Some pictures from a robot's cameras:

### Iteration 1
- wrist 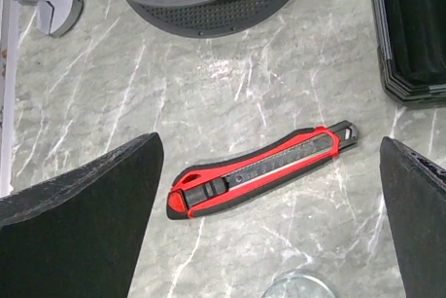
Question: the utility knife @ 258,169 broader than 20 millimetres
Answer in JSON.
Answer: {"value": true}


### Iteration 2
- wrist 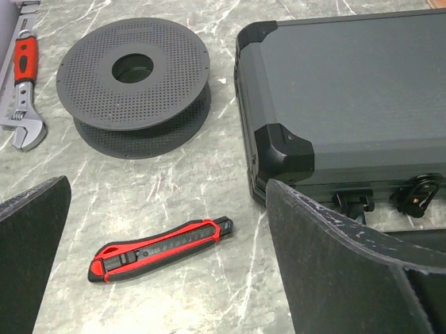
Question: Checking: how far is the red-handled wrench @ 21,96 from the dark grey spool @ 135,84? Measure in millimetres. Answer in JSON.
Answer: {"value_mm": 198}

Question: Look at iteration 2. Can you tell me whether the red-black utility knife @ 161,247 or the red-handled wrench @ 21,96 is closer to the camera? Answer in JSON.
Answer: {"value": "red-black utility knife"}

